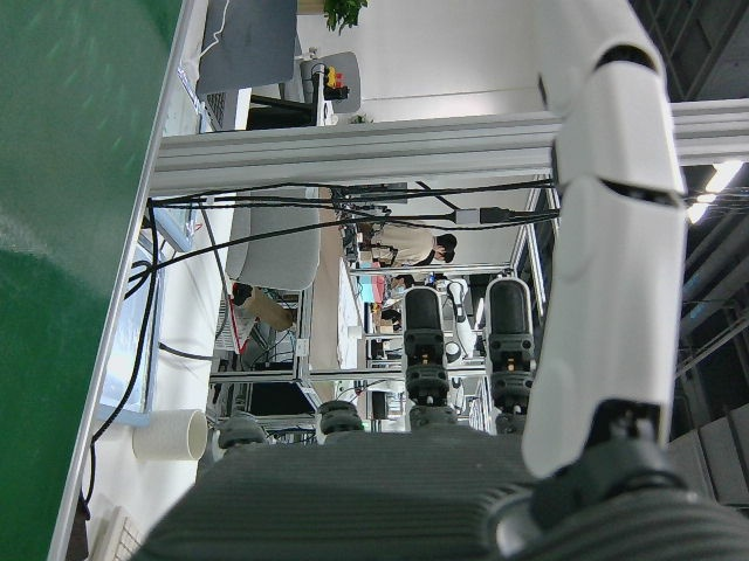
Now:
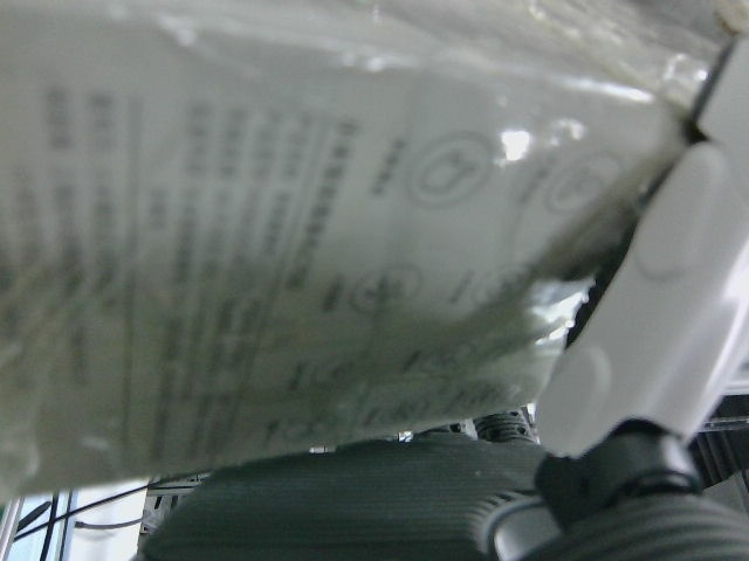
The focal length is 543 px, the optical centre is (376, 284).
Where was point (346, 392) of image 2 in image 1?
out of view
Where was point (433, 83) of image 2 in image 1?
out of view
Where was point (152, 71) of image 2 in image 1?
out of view
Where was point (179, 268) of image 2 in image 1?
out of view
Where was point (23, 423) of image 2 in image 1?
out of view
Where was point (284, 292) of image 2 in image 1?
out of view
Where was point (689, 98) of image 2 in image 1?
out of view
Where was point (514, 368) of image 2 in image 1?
out of view
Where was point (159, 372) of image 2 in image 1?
out of view
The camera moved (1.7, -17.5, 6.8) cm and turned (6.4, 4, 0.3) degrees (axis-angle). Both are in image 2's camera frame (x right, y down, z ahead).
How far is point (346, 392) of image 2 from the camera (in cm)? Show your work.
In image 1: out of view, so can't triangulate
Estimated depth ≈ 12.5 cm
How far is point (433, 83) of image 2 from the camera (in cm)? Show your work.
In image 1: out of view, so can't triangulate
Estimated depth ≈ 8.2 cm
